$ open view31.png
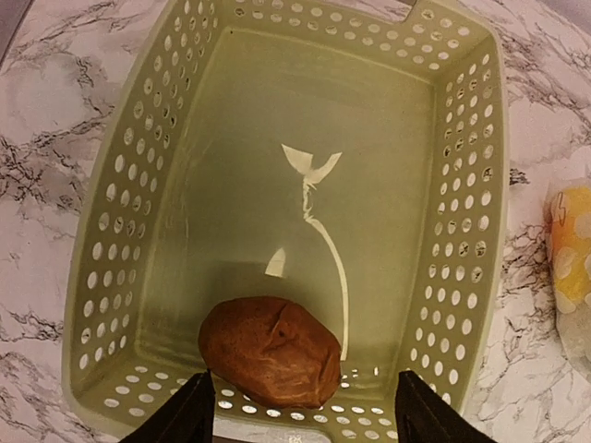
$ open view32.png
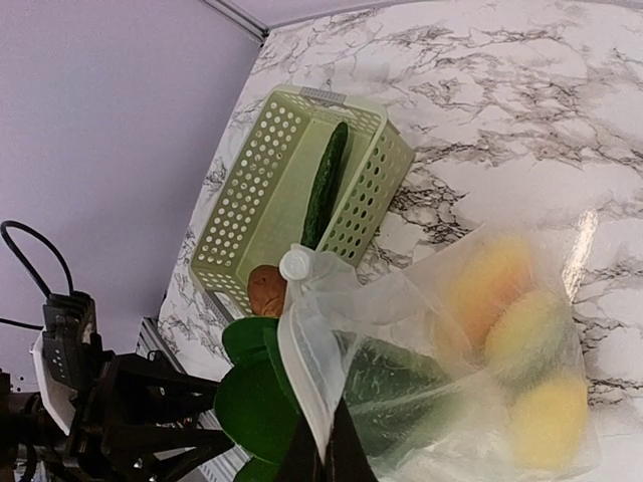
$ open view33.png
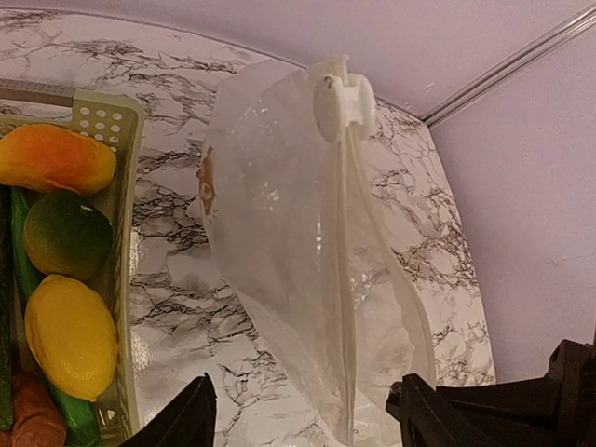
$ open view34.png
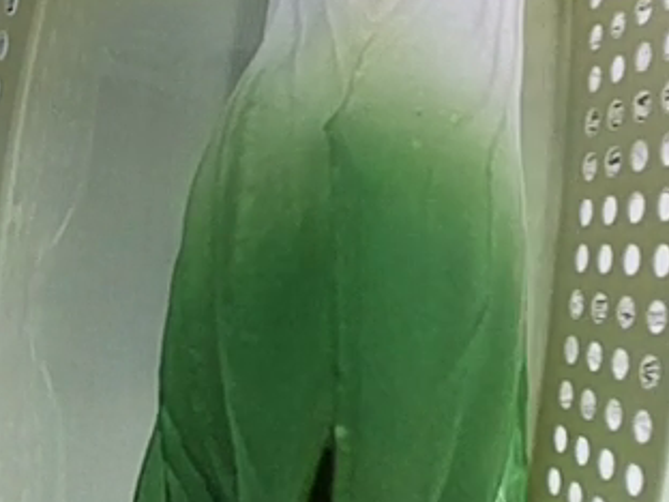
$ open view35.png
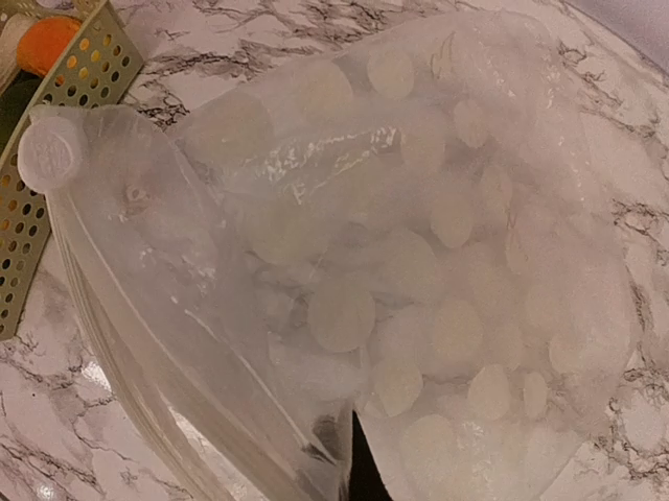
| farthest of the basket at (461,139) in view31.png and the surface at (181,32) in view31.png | the basket at (461,139) in view31.png |
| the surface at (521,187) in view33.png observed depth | 577 mm |
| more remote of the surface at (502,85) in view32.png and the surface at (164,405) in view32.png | the surface at (502,85) in view32.png |
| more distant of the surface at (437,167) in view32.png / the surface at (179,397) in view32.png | the surface at (437,167) in view32.png |
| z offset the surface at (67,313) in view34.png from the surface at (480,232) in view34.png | 135 mm |
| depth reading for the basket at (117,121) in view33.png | 225 mm |
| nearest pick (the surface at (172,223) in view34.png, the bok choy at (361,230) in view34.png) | the bok choy at (361,230) in view34.png |
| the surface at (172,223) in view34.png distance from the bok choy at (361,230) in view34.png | 156 mm |
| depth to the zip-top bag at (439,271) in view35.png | 226 mm |
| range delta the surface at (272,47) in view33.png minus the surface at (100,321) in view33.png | 315 mm |
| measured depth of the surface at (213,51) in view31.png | 215 mm |
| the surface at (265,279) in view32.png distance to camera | 418 mm |
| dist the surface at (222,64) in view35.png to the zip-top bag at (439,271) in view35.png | 221 mm |
